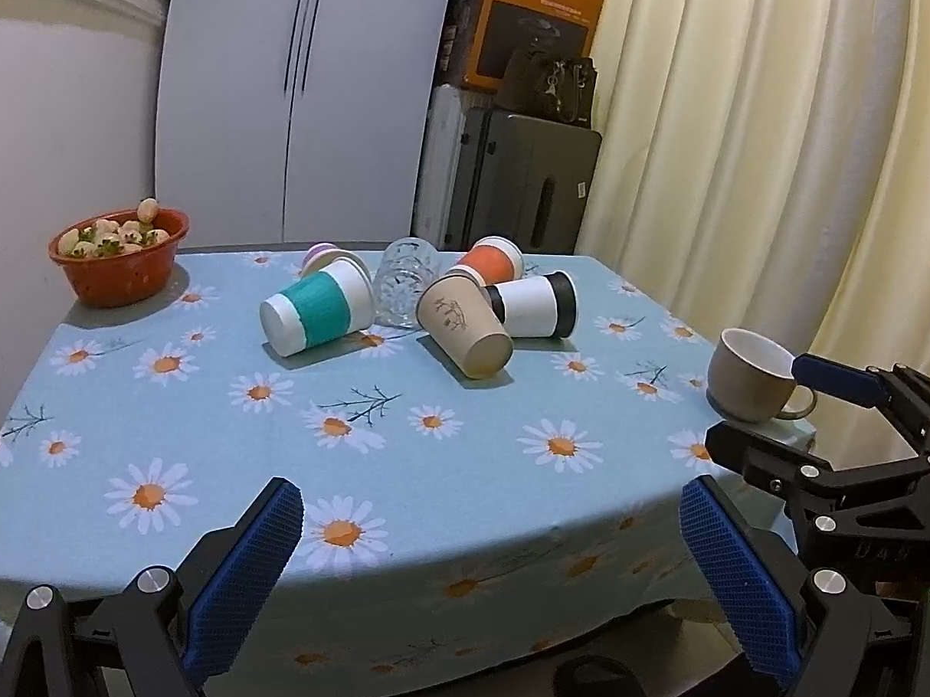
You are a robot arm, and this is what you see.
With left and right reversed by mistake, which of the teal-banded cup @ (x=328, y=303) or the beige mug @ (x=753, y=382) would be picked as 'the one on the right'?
The teal-banded cup.
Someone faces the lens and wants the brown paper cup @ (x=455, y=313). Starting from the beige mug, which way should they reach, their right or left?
Right.
